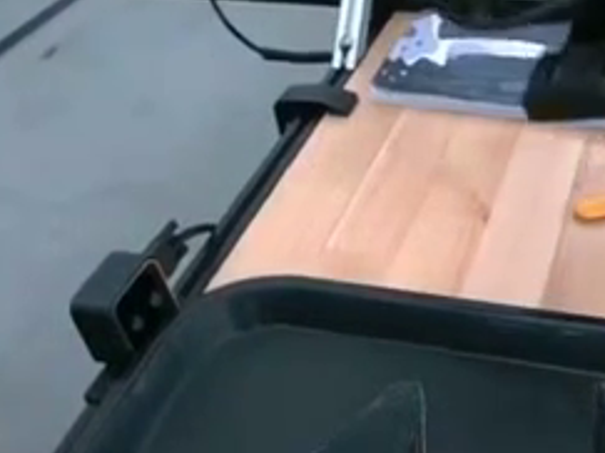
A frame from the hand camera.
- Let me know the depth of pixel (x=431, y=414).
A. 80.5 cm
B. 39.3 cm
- B
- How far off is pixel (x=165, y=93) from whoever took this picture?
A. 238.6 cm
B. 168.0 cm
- A
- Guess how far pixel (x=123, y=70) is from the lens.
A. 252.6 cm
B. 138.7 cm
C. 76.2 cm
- A
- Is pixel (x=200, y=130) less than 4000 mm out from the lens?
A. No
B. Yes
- B
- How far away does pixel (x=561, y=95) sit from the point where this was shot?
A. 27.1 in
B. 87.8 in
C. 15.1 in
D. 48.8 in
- C
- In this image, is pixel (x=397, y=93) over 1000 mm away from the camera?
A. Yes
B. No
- B
